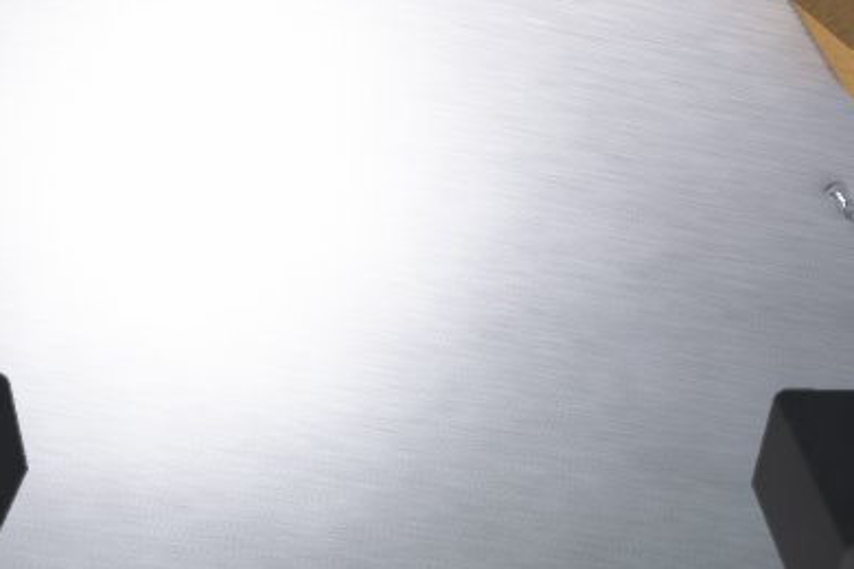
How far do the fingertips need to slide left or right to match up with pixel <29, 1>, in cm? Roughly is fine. 15 cm to the left
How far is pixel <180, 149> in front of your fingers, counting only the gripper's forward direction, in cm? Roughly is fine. Around 30 cm
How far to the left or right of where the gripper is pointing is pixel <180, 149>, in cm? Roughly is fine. 10 cm to the left
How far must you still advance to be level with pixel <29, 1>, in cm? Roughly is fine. Around 30 cm
